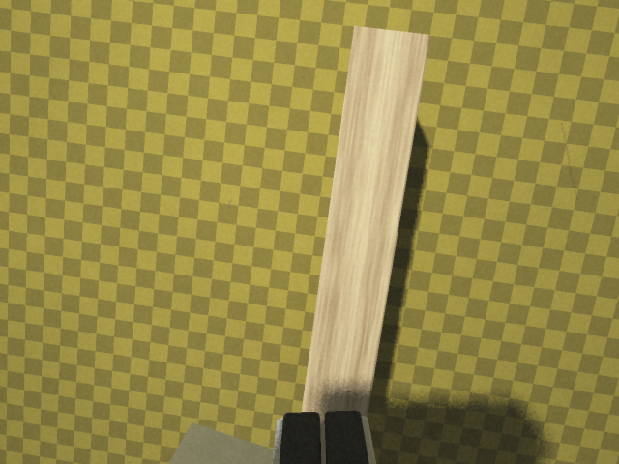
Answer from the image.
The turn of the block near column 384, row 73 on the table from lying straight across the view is 83°.
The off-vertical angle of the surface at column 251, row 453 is 0°.
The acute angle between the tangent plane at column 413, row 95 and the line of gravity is 89°.
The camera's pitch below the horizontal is 79°.
